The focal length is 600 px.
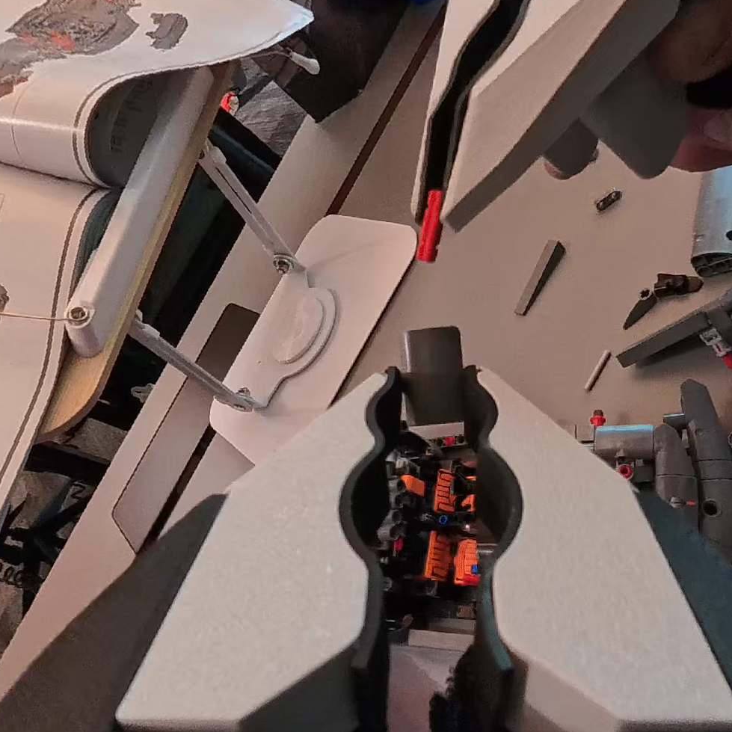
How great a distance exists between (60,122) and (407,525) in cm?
28.0

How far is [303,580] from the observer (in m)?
0.078

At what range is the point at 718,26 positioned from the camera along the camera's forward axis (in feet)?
0.440

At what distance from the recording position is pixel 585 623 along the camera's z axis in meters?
0.067

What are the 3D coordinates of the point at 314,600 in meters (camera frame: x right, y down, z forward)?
(-0.006, 0.030, 0.074)

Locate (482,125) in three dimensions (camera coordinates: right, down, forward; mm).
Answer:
(26, -49, 132)

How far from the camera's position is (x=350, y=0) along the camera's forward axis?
2.117 ft

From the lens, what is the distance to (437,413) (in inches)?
5.87

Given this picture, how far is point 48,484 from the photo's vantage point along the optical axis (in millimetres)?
2895

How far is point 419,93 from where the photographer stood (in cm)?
58.3

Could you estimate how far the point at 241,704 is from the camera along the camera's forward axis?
0.204 ft

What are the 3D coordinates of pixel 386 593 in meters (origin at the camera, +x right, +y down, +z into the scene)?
(0.012, 0.121, 0.303)

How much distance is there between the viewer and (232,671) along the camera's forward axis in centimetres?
6.6
